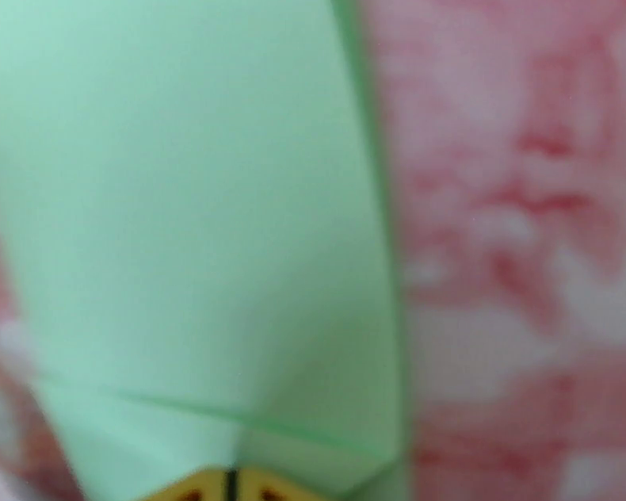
Input: Out of the spot at pixel [511, 484] and the spot at pixel [96, 483], which is closer in?
Output: spot at pixel [511, 484]
Input: In this picture, how far from the camera is the paper at [172, 170], in mm? Leave out the unit.
Output: 90
Input: From the camera's point of view, which is nearer: the spot at pixel [207, 453] or the spot at pixel [335, 108]?
Output: spot at pixel [335, 108]
Input: Please determine how far apart the spot at pixel [96, 483] and the spot at pixel [218, 78] are. I need it in mm. Leave out the unit.
Output: 121
Input: Please determine how far apart the spot at pixel [270, 269] and the paper at [172, 170] are. I need it in mm. Leave out the unit.
Output: 25
Input: What's the depth of the spot at pixel [318, 350] in this frame, in mm? Leave out the unit.
Output: 82
Input: please estimate depth for the spot at pixel [270, 269]
I need it in mm. Leave out the unit.
Output: 83
